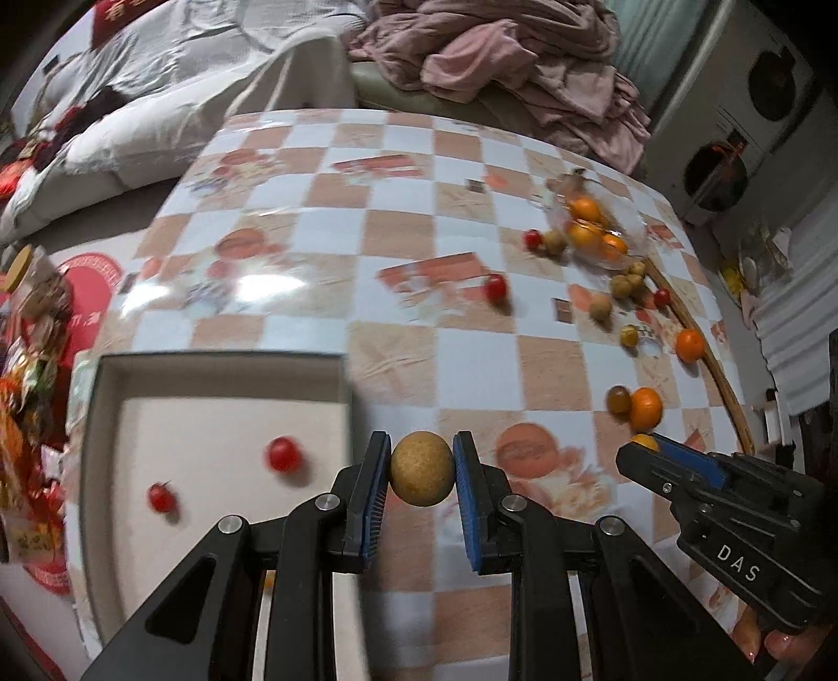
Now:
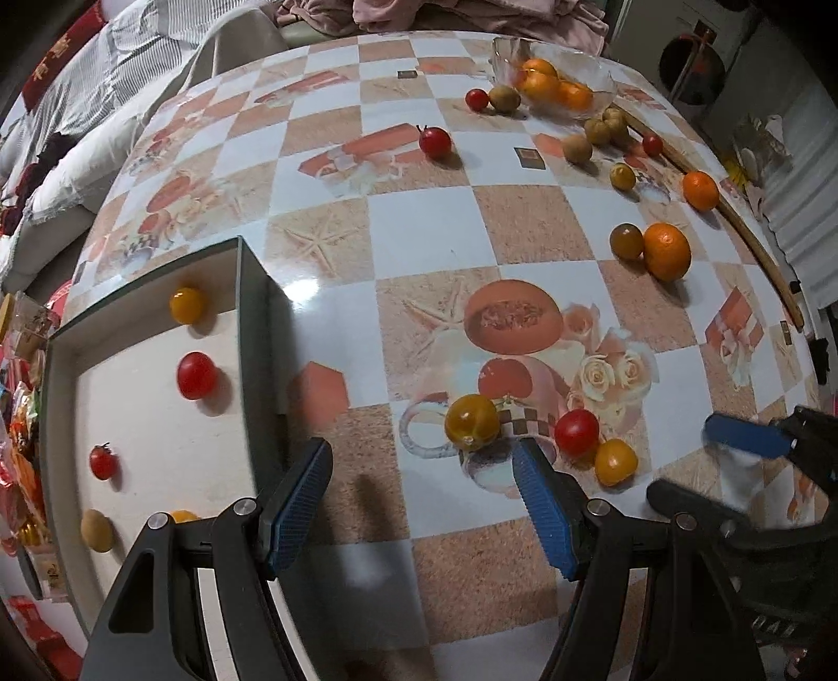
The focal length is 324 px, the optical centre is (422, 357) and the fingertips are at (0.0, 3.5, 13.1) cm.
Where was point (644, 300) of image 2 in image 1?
[620, 445]
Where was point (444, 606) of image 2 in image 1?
[448, 638]
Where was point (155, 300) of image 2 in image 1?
[238, 369]
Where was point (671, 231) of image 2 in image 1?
[653, 395]
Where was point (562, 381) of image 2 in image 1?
[550, 499]
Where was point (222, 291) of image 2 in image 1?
[309, 383]
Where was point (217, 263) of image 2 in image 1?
[316, 366]
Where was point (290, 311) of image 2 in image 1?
[368, 419]
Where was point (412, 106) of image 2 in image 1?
[478, 231]
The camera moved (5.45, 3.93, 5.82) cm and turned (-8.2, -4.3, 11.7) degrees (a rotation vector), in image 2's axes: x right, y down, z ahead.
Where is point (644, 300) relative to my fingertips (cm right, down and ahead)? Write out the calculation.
Match in image 1: (620, 445)
Lens distortion: too large to triangulate
Depth by eye ≈ 16.4 cm
Right of the camera ≈ 13.8 cm
Down from the camera ≈ -3.5 cm
Offset = (right, down, depth) - fingertips = (13.8, -3.5, 16.4) - (0.0, 3.5, 13.1) = (13.8, -7.0, 3.3) cm
Between the fingers? no
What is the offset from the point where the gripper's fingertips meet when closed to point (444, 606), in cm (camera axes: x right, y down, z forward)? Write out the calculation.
Match in image 1: (448, 638)
Lens distortion: too large to triangulate
Depth by eye ≈ 11.8 cm
Right of the camera ≈ 1.0 cm
Down from the camera ≈ 11.6 cm
Offset = (right, down, depth) - fingertips = (1.0, 11.6, 11.8) - (0.0, 3.5, 13.1) = (1.0, 8.1, -1.3) cm
Between the fingers? no
